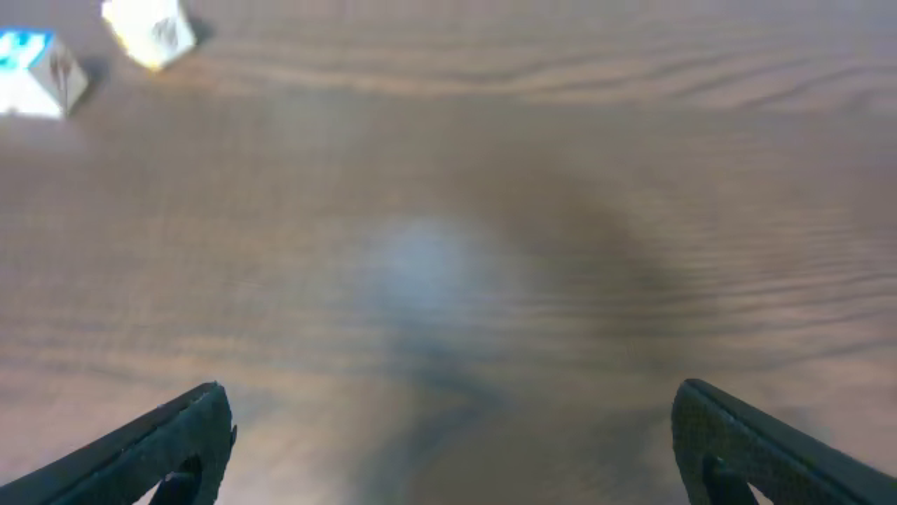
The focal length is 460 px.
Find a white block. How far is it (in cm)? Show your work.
Pixel: (42, 75)
Endpoints: (44, 32), (44, 115)
Apparent span = 115 − 32 = 83 px
Physical span ≈ 4.3 cm
Distance from the camera = focal length × physical span ÷ apparent span = 460 × 4.3 ÷ 83 = 23.8 cm
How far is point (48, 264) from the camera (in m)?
0.207
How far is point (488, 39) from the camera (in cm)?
30.3
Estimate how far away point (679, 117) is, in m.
0.274
